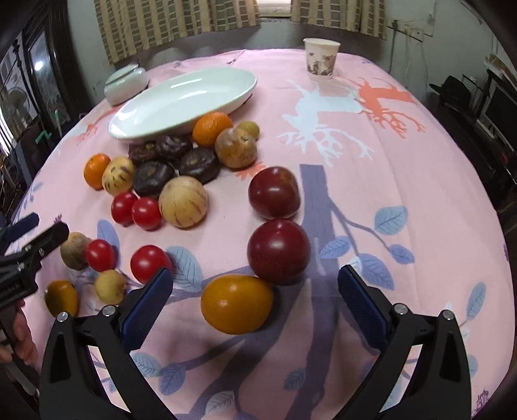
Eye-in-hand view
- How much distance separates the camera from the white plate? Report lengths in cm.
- 29.6cm
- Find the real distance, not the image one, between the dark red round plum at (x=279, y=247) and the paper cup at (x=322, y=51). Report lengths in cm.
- 37.1cm
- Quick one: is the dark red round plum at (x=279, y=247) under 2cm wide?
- no
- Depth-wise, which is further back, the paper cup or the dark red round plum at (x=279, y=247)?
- the paper cup
